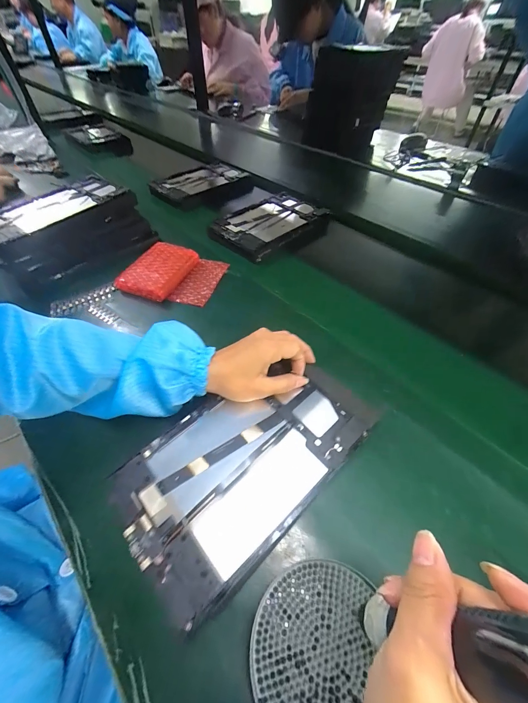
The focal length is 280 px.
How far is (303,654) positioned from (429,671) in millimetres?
144

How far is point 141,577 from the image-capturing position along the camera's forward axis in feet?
0.87

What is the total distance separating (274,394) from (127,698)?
10.22 inches

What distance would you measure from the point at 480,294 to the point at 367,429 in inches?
18.29

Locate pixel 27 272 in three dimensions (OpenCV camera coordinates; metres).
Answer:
(-0.485, -0.163, 0.583)

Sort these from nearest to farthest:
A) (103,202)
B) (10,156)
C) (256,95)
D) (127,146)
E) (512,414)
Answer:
(512,414) → (103,202) → (10,156) → (127,146) → (256,95)

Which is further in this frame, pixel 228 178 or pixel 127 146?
pixel 127 146

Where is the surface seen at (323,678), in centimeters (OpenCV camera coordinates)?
(4.3, 24.0, 20.8)

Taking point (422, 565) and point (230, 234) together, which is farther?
point (230, 234)

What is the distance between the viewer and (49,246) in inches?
22.75

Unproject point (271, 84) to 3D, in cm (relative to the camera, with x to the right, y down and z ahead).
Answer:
(4.1, -138.3, 147.7)

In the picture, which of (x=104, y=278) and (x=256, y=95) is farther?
(x=256, y=95)

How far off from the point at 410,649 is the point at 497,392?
343 mm

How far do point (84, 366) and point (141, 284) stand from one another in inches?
8.48

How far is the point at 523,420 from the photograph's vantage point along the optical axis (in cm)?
34.1

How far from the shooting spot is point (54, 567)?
0.32 m

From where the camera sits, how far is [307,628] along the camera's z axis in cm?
22.6

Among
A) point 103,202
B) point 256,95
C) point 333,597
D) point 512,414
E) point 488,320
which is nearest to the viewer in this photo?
point 333,597

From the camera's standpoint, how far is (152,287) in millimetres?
460

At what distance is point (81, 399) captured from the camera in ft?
1.04

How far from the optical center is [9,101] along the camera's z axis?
1094 millimetres

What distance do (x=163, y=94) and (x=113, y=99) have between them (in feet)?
1.03

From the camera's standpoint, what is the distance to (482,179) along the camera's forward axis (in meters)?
0.86
